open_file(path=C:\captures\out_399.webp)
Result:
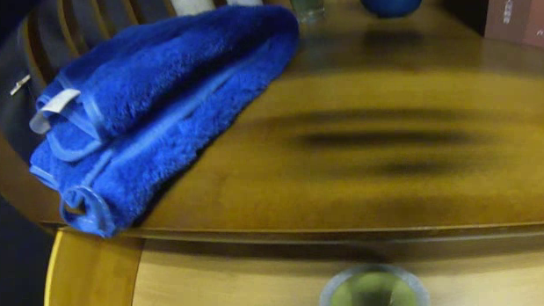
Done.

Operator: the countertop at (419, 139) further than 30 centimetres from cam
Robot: No.
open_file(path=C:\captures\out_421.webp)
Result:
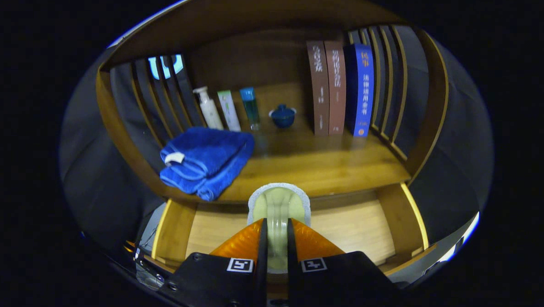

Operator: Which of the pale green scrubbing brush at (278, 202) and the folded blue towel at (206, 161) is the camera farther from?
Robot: The folded blue towel is the more distant one.
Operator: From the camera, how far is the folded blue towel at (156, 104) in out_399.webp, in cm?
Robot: Close to 13.4 centimetres.
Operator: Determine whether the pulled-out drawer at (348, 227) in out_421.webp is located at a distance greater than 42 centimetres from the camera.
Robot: No.
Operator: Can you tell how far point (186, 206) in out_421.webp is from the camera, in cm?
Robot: Roughly 31.2 centimetres.
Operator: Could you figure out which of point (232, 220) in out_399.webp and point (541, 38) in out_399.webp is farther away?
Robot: The farther one is point (541, 38) in out_399.webp.
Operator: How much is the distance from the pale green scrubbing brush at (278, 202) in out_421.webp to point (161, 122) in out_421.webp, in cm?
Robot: Approximately 34.9 centimetres.
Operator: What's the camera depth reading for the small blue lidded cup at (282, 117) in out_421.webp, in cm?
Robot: About 37.0 centimetres.
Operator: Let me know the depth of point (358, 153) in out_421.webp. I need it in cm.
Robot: I'd say 27.8 centimetres.
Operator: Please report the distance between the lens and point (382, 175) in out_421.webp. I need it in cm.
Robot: Looks like 21.5 centimetres.
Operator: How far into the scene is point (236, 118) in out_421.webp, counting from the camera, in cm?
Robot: 41.5 centimetres from the camera.
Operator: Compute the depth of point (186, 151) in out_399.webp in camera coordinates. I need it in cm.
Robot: Looks like 13.6 centimetres.
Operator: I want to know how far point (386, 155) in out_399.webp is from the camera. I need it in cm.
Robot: 10.6 centimetres or so.
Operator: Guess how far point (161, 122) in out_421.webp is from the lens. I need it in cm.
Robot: 29.0 centimetres or so.
